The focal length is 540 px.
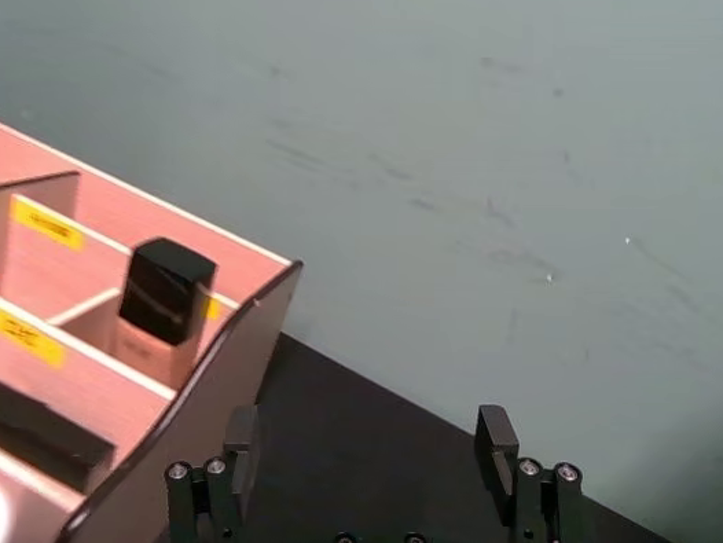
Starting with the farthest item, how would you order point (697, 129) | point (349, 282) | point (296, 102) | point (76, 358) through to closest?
1. point (349, 282)
2. point (296, 102)
3. point (697, 129)
4. point (76, 358)

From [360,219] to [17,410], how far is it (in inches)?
11.72

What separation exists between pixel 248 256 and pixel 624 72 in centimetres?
28.9

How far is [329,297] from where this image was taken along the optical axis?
508 mm

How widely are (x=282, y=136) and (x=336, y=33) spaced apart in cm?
9.9

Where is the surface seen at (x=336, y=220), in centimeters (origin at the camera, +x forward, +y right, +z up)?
(48.3, -2.3, 4.6)

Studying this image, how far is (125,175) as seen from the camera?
0.542 metres

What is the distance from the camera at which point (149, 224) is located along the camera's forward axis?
13.76 inches

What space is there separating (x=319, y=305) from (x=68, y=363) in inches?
11.07

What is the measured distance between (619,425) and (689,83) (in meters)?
0.271

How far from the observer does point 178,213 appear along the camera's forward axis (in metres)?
0.341

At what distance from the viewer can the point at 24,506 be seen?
7.97 inches

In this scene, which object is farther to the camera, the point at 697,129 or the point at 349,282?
the point at 349,282

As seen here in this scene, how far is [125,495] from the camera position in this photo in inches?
8.57

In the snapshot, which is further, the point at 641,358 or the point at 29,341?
the point at 641,358

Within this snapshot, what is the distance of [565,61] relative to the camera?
1.270 feet

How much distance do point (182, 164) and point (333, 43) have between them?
0.191 m

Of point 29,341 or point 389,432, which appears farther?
point 389,432

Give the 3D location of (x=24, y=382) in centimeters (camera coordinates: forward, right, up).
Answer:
(26.3, -16.7, -5.5)

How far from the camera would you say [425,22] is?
41.0 centimetres

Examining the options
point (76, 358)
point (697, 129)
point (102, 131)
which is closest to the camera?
point (76, 358)

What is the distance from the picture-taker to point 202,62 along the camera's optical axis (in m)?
0.479

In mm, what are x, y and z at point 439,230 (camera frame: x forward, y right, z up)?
(456, 65, 35)
